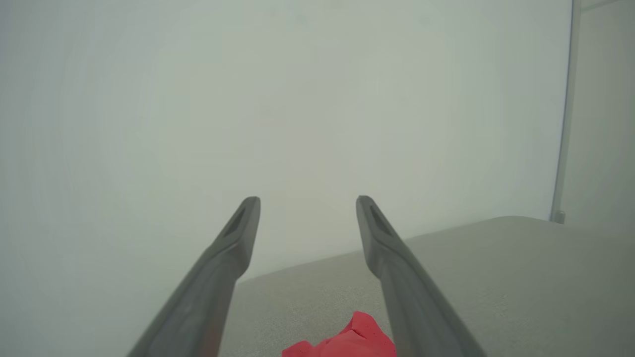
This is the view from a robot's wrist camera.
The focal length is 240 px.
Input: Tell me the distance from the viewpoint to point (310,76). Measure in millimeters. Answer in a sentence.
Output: It's about 560 mm away.
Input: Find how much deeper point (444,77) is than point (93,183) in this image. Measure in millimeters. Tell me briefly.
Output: 235 mm behind.
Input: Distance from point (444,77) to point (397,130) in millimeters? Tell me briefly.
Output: Best guess: 217 mm.
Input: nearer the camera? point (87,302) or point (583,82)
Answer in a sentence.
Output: Point (87,302) sits closer.
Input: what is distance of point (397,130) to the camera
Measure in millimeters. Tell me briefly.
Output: About 684 mm.
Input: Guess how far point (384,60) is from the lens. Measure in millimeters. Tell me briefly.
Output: Close to 612 mm.
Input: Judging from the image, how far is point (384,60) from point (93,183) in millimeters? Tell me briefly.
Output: Somewhere around 711 mm.
